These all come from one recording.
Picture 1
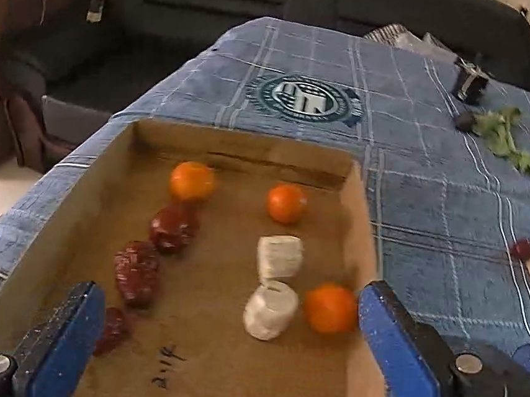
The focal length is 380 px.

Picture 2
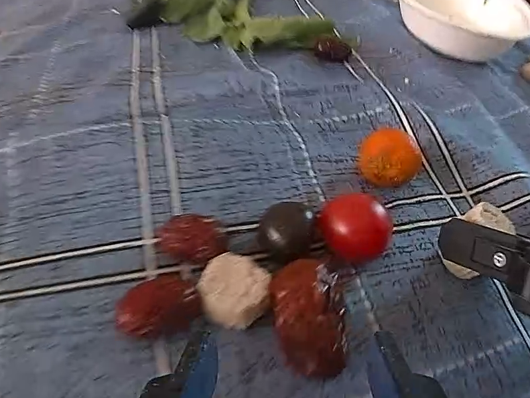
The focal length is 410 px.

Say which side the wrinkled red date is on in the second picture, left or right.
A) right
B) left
B
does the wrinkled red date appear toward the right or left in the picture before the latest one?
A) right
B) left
B
